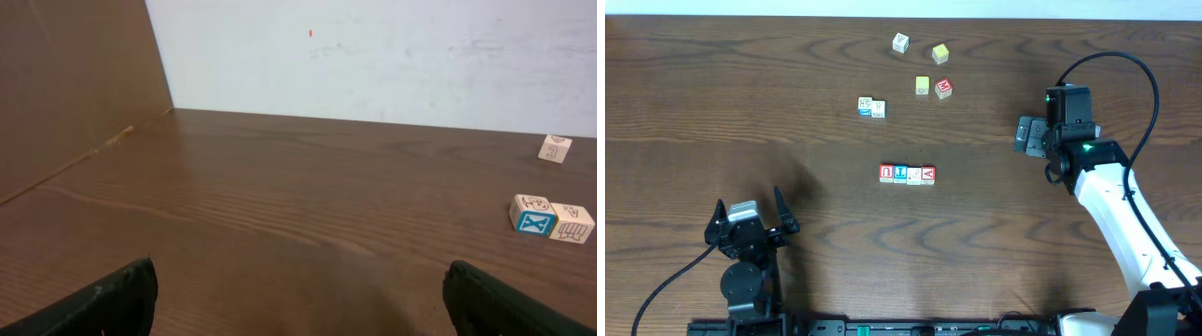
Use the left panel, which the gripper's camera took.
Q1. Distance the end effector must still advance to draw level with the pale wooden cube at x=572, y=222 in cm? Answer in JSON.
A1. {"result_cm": 17.7}

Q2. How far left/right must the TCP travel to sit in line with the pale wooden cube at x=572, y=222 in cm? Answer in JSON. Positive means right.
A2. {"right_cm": 27.4}

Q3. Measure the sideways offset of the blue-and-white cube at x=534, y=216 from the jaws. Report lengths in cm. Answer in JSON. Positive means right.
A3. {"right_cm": 24.8}

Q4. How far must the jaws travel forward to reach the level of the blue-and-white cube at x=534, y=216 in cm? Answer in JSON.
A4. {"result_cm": 19.3}

